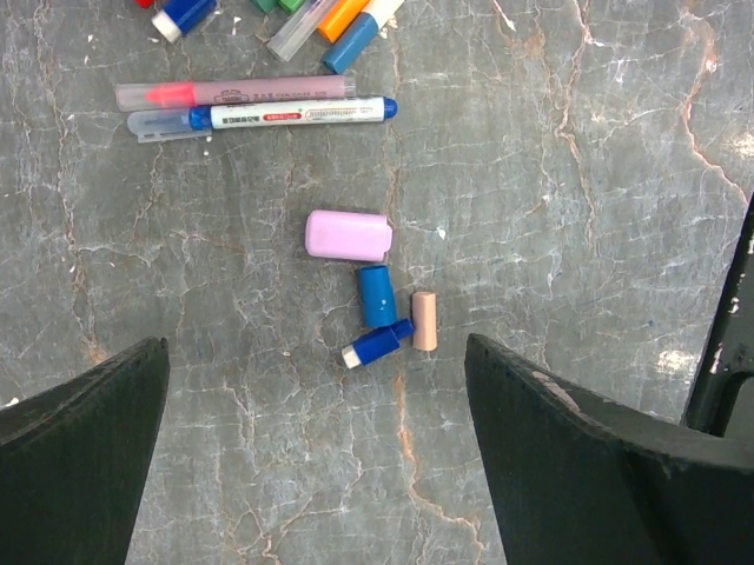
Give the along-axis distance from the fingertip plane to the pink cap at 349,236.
10 cm.
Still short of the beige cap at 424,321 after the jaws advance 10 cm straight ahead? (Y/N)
N.
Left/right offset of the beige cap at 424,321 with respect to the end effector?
Right: 6 cm.
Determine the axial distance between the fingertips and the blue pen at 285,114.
14 cm.
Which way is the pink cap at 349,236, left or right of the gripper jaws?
Right.
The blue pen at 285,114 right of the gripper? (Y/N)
N.
